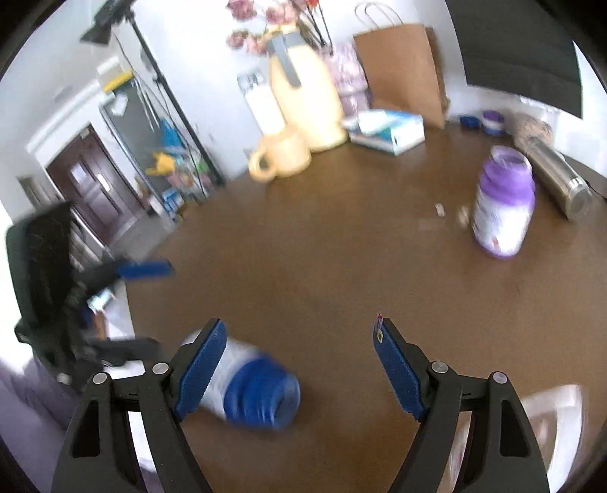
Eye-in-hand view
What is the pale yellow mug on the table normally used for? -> It is normally used for drinking beverages.
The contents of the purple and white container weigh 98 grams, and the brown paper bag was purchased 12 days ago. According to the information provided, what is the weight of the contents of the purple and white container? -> The contents of the purple and white container weigh 98 grams.
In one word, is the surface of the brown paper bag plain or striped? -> Plain
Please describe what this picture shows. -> The picture shows a brown tabletop holding a jug, a mug, a paper bag, a purple and white container and other items, with black gripper fingers in the foreground and a room visible behind.
Estimate depth: the spot at (421, 83). Use m. -> approximately 0.360 meters
What distance separates the yellow thermos jug at (307, 91) from the camera (m)? -> approximately 0.388 meters
Find the depth of the spot at (300, 253). Use m. -> approximately 0.290 meters
